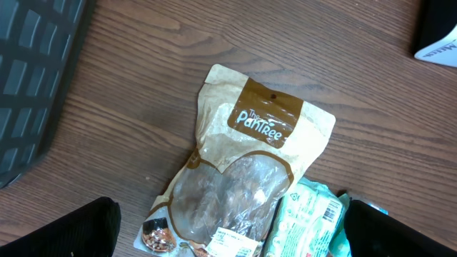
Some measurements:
(1) What direction, left or right, puts the gripper in line with the Pantree pouch at (262, 130)? Reply in plain English.
Solution: The side of the gripper that the Pantree pouch at (262, 130) is on is the right.
(2) Along the direction of approach, how far does the Pantree pouch at (262, 130) lie ahead of the tips in mm? Reply in plain English.
Solution: Depth-wise, along the approach, the Pantree pouch at (262, 130) lies in front of the fingers by 154mm.
